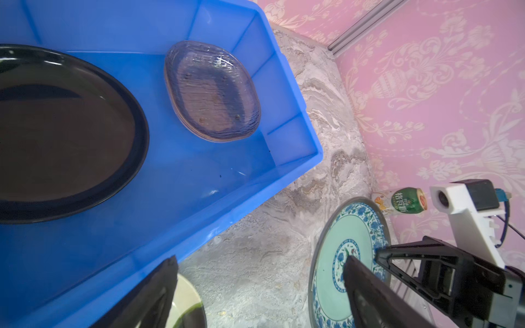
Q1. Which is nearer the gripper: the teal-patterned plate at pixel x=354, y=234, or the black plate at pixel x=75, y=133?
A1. The teal-patterned plate.

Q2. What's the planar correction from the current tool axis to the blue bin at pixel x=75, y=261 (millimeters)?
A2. Left 167 millimeters and down 63 millimeters.

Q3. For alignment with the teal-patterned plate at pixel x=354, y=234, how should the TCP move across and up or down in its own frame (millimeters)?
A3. Right 113 millimeters and down 83 millimeters.

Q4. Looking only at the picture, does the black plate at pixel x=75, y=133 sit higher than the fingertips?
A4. Yes.

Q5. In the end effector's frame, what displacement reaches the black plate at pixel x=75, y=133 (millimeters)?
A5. Left 174 millimeters, up 31 millimeters and forward 108 millimeters.

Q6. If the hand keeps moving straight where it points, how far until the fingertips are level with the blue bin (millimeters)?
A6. Approximately 52 millimeters.

